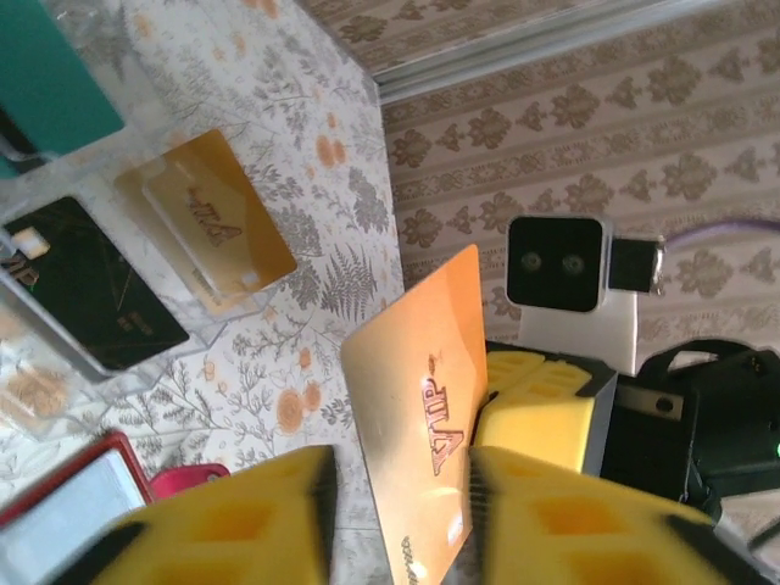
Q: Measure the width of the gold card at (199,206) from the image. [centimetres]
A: 5.4 cm
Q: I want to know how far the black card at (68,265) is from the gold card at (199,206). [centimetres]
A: 6.1 cm
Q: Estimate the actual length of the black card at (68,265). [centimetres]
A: 8.2 cm
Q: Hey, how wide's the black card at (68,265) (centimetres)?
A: 4.1 cm
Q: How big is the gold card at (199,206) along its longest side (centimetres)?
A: 8.2 cm
